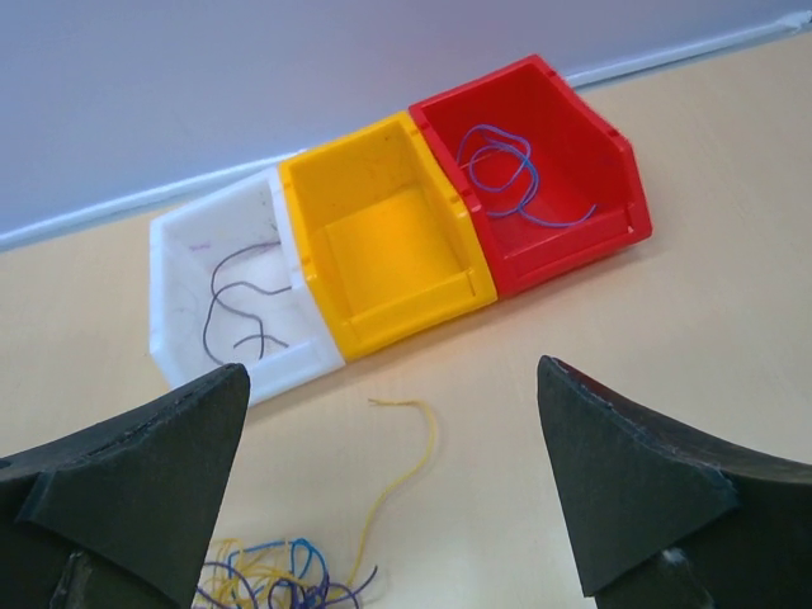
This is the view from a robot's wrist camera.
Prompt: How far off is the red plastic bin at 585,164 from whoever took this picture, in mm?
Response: 394 millimeters

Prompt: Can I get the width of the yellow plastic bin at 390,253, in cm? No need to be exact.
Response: 12 centimeters

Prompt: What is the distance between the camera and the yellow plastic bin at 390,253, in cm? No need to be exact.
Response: 44 centimeters

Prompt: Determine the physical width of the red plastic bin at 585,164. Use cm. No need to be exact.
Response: 12 centimeters

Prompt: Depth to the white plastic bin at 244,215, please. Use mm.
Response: 447 millimeters

